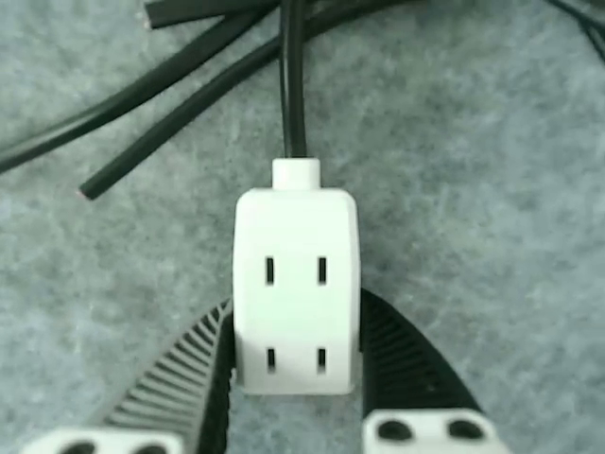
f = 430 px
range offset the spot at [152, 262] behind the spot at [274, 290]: 2 centimetres
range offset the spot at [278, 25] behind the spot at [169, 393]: 2 centimetres
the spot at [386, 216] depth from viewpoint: 13 centimetres
